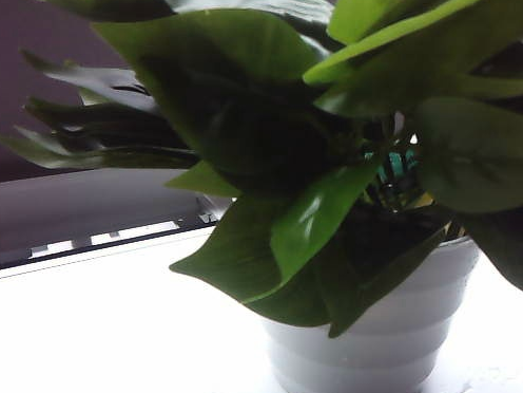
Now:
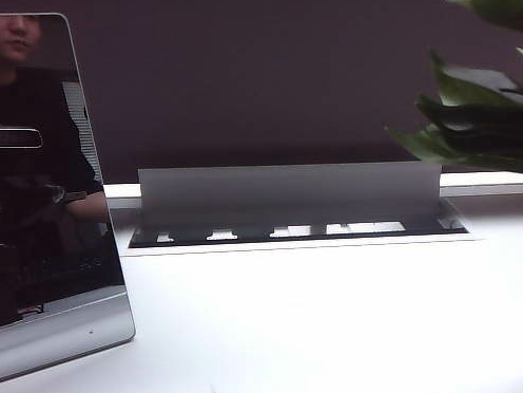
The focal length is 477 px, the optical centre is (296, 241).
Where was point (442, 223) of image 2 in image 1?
[201, 219]
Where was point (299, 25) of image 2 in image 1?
[4, 26]
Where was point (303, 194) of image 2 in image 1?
[45, 210]
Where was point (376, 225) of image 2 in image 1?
[134, 231]
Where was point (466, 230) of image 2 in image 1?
hidden
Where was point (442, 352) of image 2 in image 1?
[188, 346]
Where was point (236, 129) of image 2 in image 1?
out of view
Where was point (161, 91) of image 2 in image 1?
out of view
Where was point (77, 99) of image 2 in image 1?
out of view
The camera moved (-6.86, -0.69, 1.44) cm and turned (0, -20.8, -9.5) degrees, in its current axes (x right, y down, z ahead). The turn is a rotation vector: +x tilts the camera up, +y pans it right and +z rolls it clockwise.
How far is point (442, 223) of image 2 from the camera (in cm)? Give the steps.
In image 1: (201, 219)
Lens distortion: small
Without the rotation = (201, 219) rotated by (0, 20.8, 9.5) degrees = (380, 218)
Disparity in x = 380 - 442 = -62 px
Pixels from centre = 380 - 296 = 84 px
Depth = (focal length * move right - pixels from centre * move ahead) / disparity = (477 * (-6.86) - 84 * 1.44) / (-62) = (-3272.22 - 120.96) / (-62) = -3393.18 / (-62) = 54.7 cm
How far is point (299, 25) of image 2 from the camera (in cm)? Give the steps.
In image 1: (4, 26)
Lens distortion: small
Without the rotation = (4, 26) rotated by (0, 20.8, 9.5) degrees = (238, 26)
Disparity in x = 238 - 299 = -61 px
Pixels from centre = 238 - 296 = -58 px
Depth = (focal length * move right - pixels from centre * move ahead) / disparity = (477 * (-6.86) - (-58) * 1.44) / (-61) = (-3272.22 - (-83.52)) / (-61) = -3188.7 / (-61) = 52.3 cm
